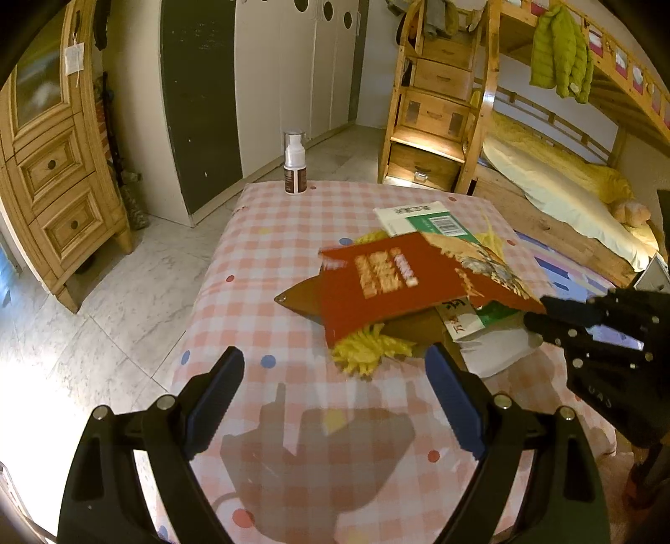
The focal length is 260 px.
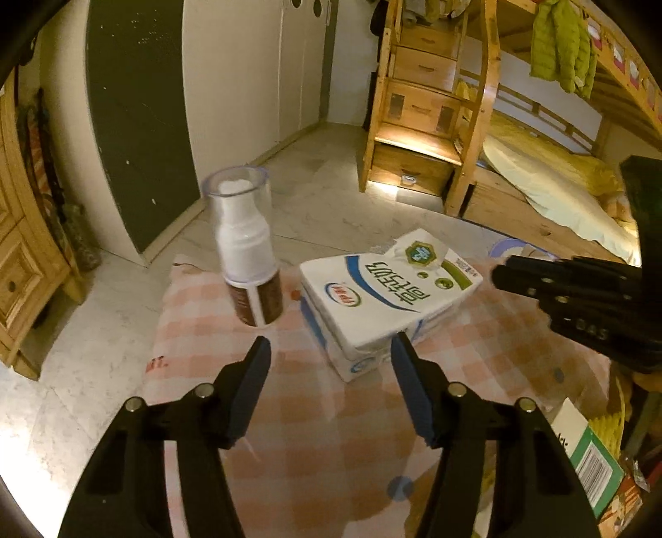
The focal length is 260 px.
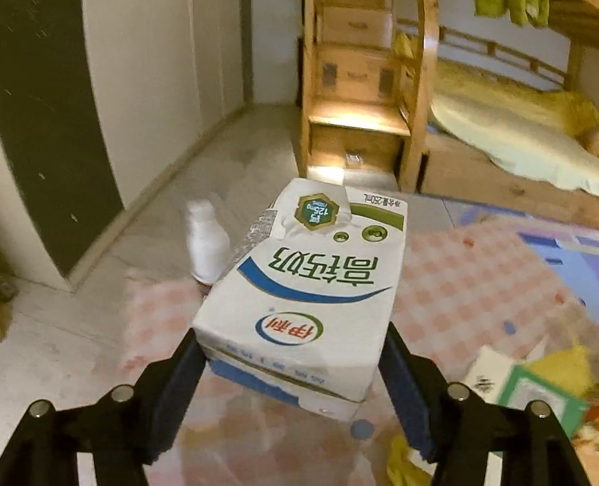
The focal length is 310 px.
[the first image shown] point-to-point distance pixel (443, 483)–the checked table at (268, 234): 30.2 cm
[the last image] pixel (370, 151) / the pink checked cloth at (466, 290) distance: 116.6 cm
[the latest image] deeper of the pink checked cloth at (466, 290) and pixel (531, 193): Pixel (531, 193)
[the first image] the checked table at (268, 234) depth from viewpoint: 29.6 cm
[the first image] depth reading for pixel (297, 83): 120.1 cm
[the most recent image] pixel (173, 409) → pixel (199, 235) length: 12.9 cm
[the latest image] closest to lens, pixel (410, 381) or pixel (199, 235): Pixel (410, 381)
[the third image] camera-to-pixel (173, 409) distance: 7.1 cm
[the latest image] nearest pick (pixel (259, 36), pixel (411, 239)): Pixel (411, 239)
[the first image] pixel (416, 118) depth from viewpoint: 130.0 cm
